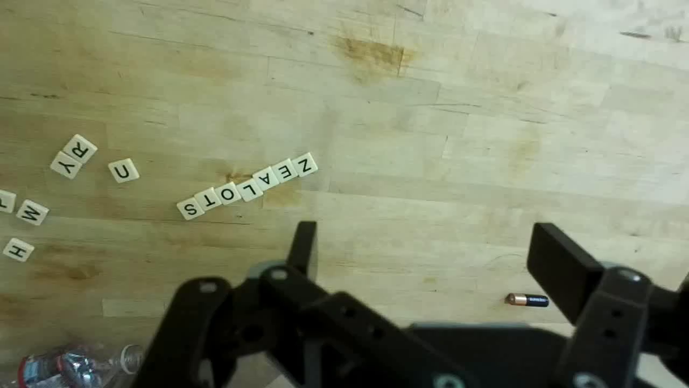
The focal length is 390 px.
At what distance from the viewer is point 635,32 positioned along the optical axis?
1.148 feet

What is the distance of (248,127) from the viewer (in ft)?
1.119

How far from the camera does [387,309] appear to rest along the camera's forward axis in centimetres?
46.5

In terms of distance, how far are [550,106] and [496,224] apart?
13.2 cm

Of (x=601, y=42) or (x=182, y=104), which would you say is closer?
(x=182, y=104)

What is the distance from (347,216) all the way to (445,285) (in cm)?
15.5

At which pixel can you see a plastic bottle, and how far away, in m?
[80, 367], 0.385 m

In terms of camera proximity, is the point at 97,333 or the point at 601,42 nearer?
the point at 601,42

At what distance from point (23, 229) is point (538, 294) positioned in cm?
55.1

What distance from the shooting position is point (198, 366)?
81 mm

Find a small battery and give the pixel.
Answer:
(527, 300)

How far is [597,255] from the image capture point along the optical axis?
47.2 centimetres

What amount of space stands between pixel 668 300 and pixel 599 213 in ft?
1.255

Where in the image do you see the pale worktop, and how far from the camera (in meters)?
(408, 135), 0.366 meters

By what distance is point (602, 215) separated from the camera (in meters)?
0.444

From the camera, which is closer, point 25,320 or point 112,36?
point 112,36

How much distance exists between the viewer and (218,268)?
403mm

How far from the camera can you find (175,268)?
1.298 feet

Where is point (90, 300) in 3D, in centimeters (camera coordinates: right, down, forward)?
(-25.9, 10.6, 39.8)

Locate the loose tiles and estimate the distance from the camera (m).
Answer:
(123,170), 0.337 m

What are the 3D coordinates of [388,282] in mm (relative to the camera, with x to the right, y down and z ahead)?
(46, 98, 446)
